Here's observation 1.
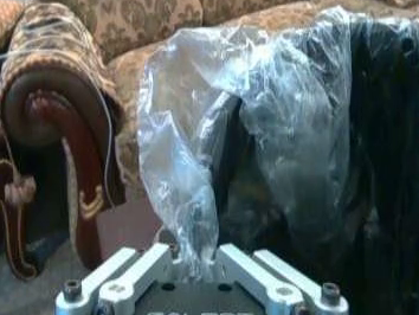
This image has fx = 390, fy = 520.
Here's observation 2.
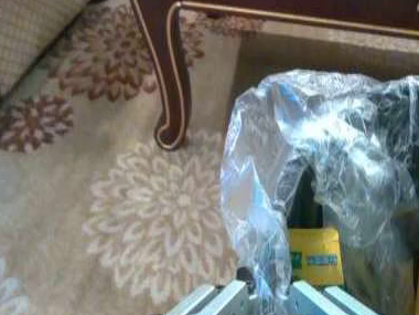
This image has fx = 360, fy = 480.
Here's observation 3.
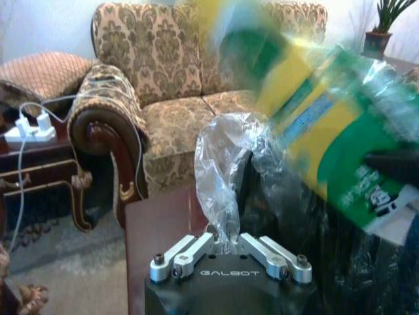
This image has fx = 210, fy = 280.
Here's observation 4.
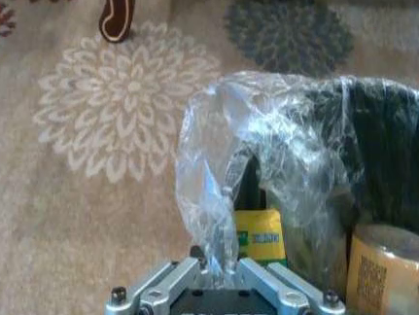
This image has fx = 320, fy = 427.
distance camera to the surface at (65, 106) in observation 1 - 1.15 m
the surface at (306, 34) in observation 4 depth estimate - 0.90 m
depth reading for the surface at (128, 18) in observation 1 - 1.65 m
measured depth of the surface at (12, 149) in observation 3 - 1.07 m
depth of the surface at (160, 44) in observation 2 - 0.89 m
